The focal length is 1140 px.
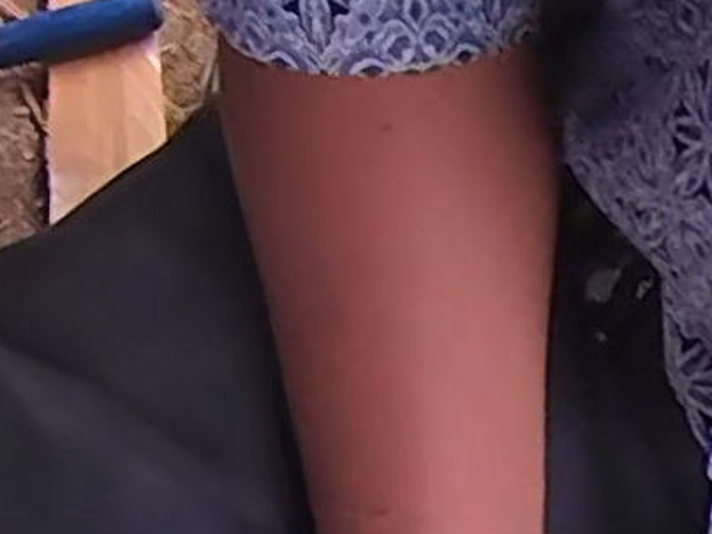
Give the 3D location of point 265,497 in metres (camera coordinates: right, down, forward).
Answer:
(-0.023, 0.059, 0.291)

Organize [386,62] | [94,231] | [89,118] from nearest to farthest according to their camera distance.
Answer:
[386,62]
[94,231]
[89,118]

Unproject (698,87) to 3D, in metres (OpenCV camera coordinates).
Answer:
(0.063, -0.033, 0.212)

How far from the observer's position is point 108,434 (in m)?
0.29

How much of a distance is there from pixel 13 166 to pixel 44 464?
327mm

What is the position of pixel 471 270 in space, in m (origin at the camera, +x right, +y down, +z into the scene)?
(0.028, 0.001, 0.280)

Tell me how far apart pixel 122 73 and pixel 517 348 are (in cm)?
37.5

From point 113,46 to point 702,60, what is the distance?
0.45m

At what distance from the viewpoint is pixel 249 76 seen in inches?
11.20

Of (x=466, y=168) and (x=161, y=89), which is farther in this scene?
(x=161, y=89)

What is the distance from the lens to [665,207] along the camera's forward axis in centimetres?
23.7

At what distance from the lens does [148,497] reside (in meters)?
0.29

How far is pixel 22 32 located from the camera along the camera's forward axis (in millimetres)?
581

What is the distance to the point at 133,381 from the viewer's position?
29.8 cm

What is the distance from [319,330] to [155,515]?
6.3cm

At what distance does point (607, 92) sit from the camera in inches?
11.63

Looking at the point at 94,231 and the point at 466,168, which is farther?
the point at 94,231

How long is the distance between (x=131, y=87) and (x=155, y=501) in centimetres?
35.2

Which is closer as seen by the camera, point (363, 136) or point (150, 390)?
point (363, 136)

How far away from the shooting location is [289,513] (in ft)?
0.96

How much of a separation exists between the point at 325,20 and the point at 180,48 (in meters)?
0.38

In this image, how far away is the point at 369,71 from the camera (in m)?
0.27

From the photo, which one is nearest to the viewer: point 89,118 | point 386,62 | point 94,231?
point 386,62
